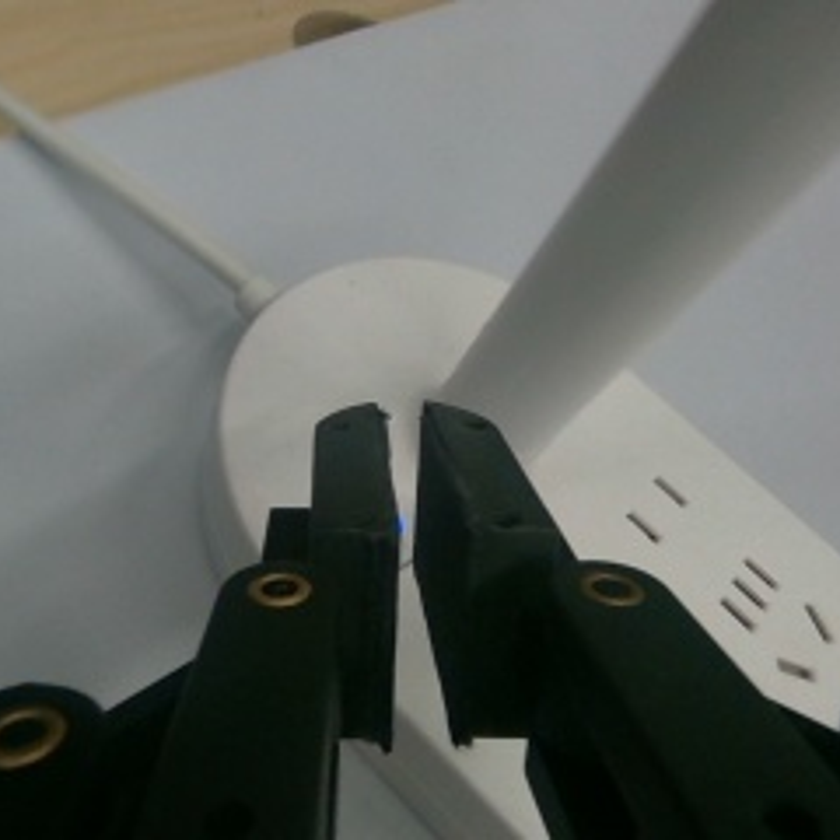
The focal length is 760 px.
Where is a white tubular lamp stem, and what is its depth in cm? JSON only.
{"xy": [785, 71], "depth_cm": 7.7}
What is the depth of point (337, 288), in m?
0.17
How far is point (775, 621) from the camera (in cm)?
15.1
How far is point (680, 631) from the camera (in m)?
0.07
